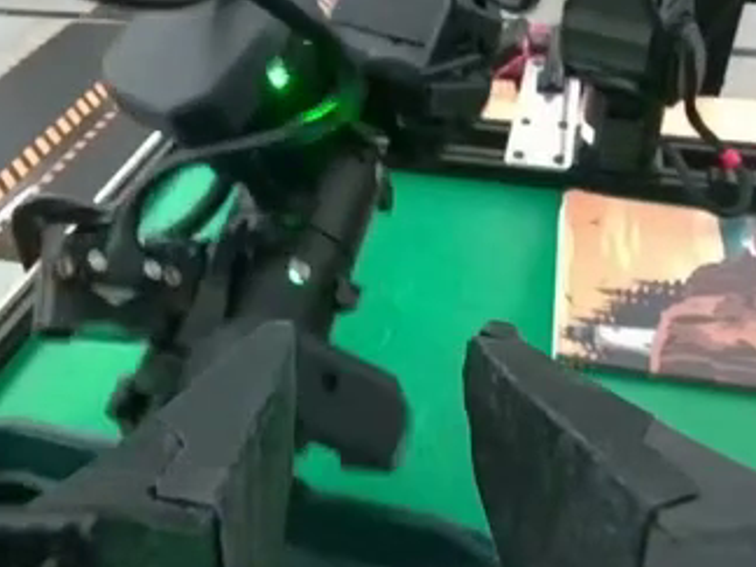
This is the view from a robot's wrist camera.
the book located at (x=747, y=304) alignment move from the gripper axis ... 25.9 centimeters to the right, then 15.1 centimeters down
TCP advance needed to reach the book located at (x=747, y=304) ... 32.3 centimeters
